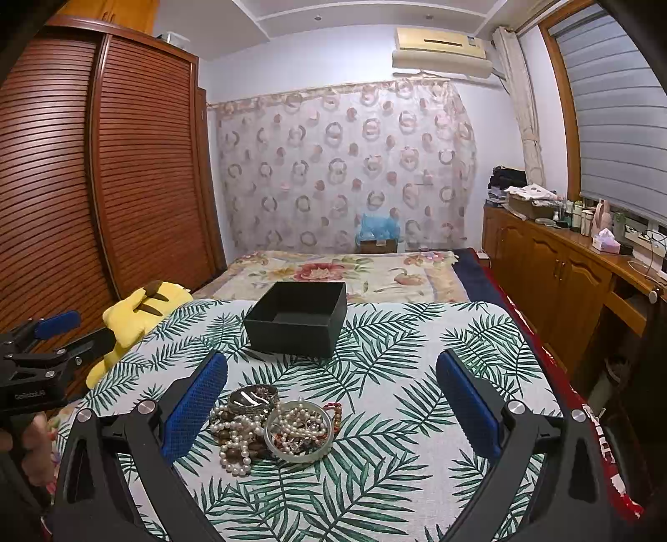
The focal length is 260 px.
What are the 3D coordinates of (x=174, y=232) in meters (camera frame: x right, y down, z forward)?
(-0.787, -0.248, 1.097)

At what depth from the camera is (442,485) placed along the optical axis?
0.16 meters

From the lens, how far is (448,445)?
198 millimetres

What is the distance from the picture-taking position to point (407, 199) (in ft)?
6.73

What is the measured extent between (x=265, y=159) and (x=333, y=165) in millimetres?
612

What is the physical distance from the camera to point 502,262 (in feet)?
5.47

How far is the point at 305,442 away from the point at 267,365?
14.4 cm

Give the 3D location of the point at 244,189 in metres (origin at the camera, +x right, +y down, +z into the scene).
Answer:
(-0.808, -0.849, 2.183)

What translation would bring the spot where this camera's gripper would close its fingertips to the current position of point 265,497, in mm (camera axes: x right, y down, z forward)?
(-61, 159, 37)

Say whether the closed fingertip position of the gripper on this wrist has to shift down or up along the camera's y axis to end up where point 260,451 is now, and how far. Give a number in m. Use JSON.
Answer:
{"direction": "down", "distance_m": 0.131}

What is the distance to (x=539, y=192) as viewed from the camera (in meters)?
1.25

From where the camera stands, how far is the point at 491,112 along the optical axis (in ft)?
5.16

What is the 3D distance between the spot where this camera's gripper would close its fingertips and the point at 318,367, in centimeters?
21.6

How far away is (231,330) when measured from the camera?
16.72 inches

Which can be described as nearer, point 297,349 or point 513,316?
point 297,349

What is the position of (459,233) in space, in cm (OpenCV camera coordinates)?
(112.2, -42.6, 204.5)

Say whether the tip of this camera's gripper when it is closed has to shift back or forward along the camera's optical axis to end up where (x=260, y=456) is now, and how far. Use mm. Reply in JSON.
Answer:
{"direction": "forward", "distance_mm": 78}

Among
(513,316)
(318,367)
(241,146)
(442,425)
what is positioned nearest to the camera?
(442,425)

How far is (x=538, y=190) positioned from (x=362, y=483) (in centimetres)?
195.9

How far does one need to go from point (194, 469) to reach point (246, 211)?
2.35 meters

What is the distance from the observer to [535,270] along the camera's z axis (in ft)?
4.01

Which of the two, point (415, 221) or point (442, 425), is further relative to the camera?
point (415, 221)

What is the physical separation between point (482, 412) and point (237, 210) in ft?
8.24

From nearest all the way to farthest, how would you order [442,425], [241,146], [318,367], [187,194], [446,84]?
[442,425] < [318,367] < [187,194] < [446,84] < [241,146]

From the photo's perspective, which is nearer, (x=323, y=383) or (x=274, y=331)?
(x=323, y=383)

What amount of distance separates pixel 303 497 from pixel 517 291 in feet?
6.00

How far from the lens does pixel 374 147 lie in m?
1.92
